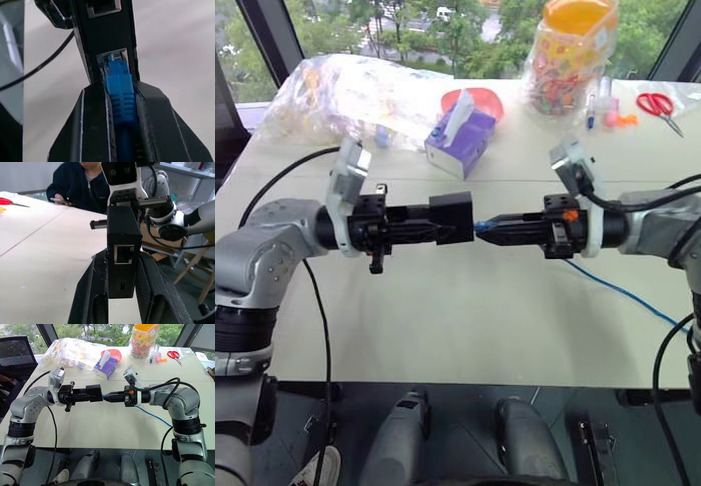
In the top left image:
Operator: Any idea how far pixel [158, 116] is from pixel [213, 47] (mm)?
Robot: 247
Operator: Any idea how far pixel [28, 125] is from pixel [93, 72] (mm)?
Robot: 226
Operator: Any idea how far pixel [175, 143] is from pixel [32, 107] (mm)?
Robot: 290
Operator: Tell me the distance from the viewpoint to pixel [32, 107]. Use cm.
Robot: 33.5
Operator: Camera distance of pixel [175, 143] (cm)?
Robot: 6.5
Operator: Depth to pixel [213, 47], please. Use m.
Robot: 0.296
